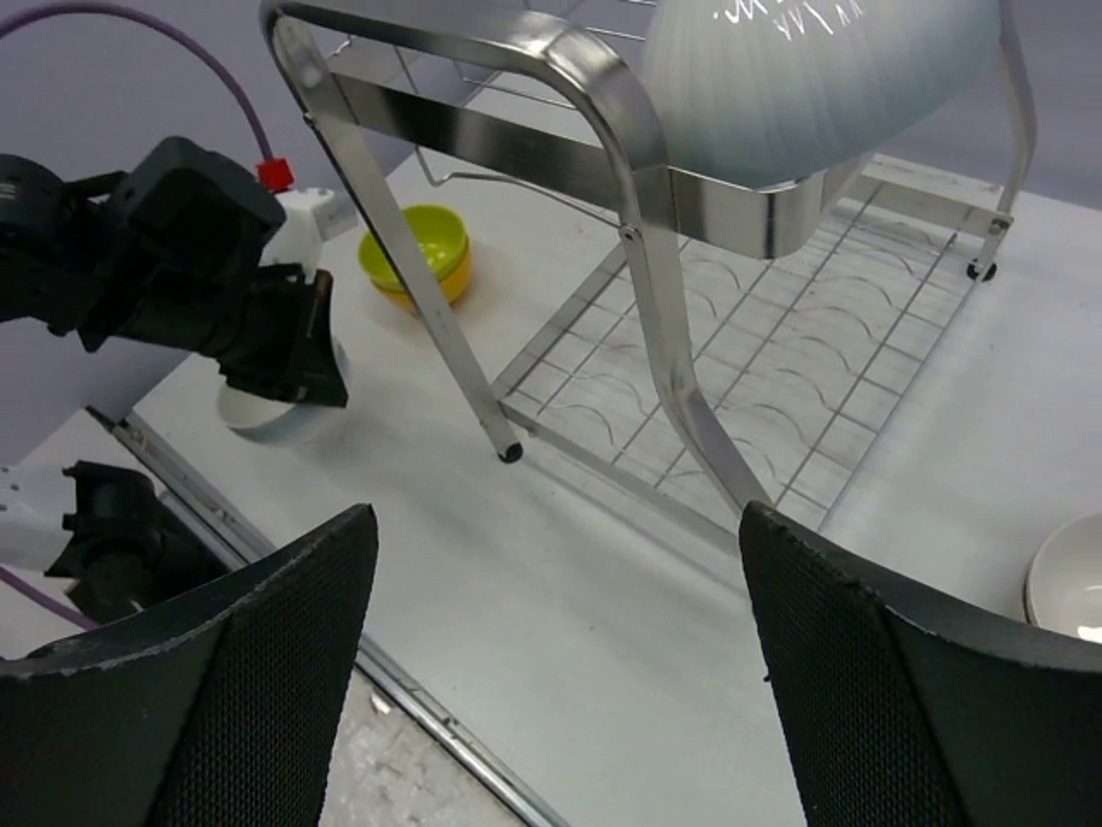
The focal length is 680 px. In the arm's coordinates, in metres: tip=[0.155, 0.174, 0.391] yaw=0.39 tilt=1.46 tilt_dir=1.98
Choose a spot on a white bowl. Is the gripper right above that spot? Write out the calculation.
White bowl: at (1064, 576)
Going straight down, the gripper lands at: (686, 747)
Offset right in the picture ≈ 0.247 m
Offset up in the picture ≈ 0.082 m
Picture right, in the arm's axes = (cos(yaw), sin(yaw)) = (cos(0.39), sin(0.39)) = (0.925, 0.380)
Picture up, in the arm's axes = (-sin(yaw), cos(yaw)) = (-0.380, 0.925)
Move = offset right · picture right + offset up · picture up = 0.247 · (0.925, 0.380) + 0.082 · (-0.380, 0.925) = (0.197, 0.170) m
New position = tip + move = (0.155, 0.174) + (0.197, 0.170) = (0.352, 0.344) m
Distance to move = √(0.197² + 0.170²) = 0.260 m
Lined up (within 0.02 m)? 0.260 ≥ 0.02, so no
